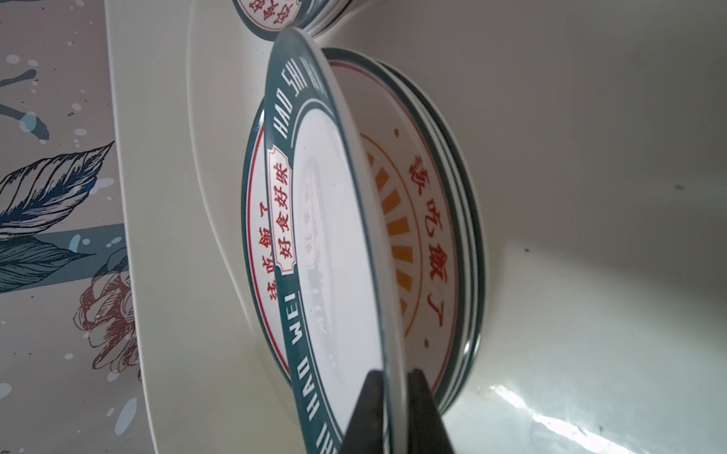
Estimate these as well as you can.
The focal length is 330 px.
Operator: Which is more close to camera, the surface at (13,51) or the surface at (422,320)? Reply in plain English.
Robot: The surface at (422,320) is nearer.
Operator: Could you figure out which of the surface at (630,277) and the surface at (136,27) is farther away? Reply in plain English.
Robot: My answer is the surface at (136,27).
Operator: Report the depth value at the surface at (108,201). Reply in plain English.
Robot: 0.654 m, roughly.
Operator: Determine whether the surface at (669,214) or the surface at (166,178) is closer to the camera. Reply in plain English.
Robot: The surface at (669,214), by the look of it.
